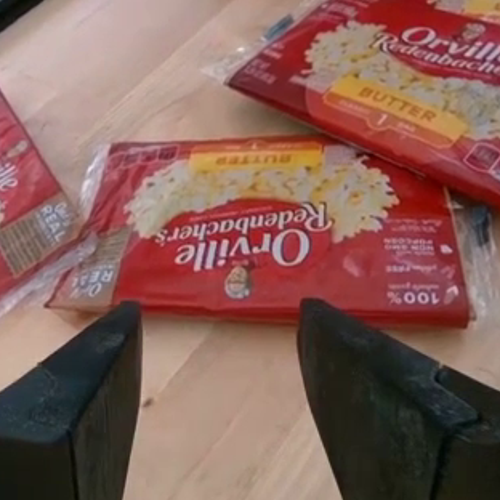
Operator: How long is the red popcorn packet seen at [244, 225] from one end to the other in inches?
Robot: 6.7 in
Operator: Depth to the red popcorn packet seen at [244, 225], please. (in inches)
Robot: 8.5 in
